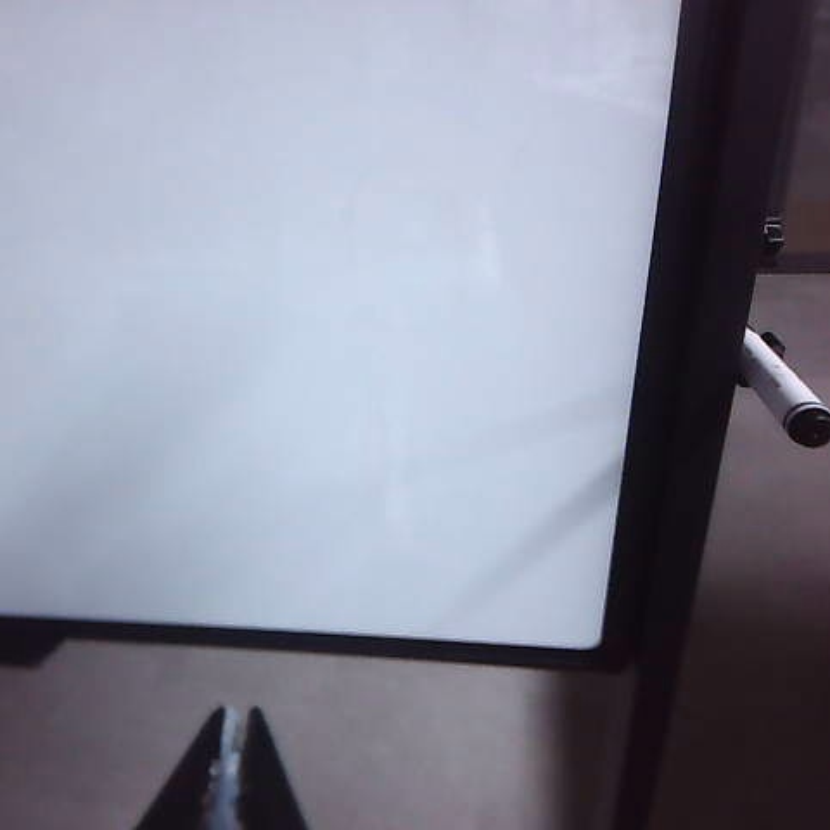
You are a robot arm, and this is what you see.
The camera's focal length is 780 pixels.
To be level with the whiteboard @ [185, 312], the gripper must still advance 28.8 centimetres.
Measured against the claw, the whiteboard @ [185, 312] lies left.
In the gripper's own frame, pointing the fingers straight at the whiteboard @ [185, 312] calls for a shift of 5.9 centimetres to the left and 7.6 centimetres down.
